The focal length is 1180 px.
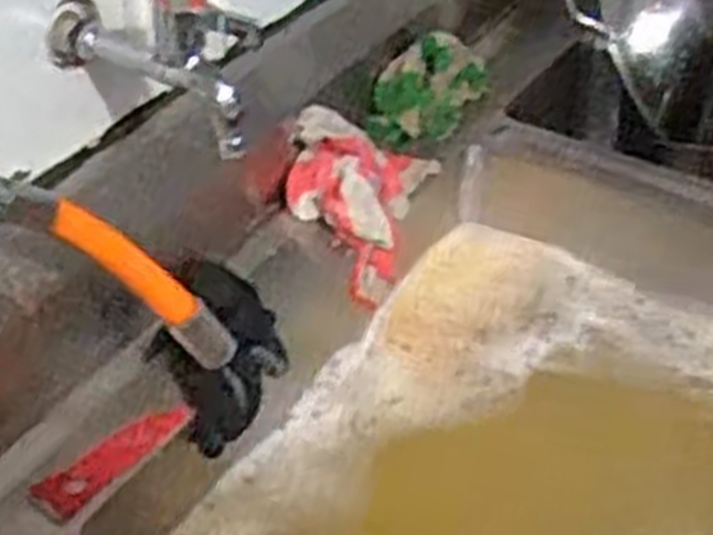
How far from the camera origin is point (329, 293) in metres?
0.920

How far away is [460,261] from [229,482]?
328mm

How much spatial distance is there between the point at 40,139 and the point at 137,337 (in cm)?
14.6

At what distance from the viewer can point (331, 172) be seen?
92.5 cm

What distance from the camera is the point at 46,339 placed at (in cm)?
72.4

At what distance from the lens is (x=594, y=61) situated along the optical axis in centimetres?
137.7

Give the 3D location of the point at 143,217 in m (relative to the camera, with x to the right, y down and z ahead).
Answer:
(-0.145, -0.034, 0.800)

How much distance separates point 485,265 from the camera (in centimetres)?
105.6

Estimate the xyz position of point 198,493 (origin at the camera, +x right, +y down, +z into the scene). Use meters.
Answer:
(-0.112, 0.160, 0.834)

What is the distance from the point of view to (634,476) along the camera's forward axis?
0.871 m

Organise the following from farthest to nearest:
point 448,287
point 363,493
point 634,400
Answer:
point 448,287, point 634,400, point 363,493

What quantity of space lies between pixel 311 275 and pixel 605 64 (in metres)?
0.626

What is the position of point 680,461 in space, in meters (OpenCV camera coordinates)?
(0.243, 0.145, 0.892)

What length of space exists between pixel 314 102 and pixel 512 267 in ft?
0.813

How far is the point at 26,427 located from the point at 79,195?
0.154 metres

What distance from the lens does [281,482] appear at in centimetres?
85.0

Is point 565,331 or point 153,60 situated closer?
point 153,60

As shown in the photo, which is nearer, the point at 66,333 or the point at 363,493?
the point at 66,333

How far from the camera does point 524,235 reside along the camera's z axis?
1.101 metres

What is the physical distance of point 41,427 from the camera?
0.729m

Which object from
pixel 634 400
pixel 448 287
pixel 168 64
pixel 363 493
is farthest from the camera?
pixel 448 287

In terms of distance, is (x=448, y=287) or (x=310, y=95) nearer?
(x=310, y=95)

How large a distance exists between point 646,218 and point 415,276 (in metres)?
0.215
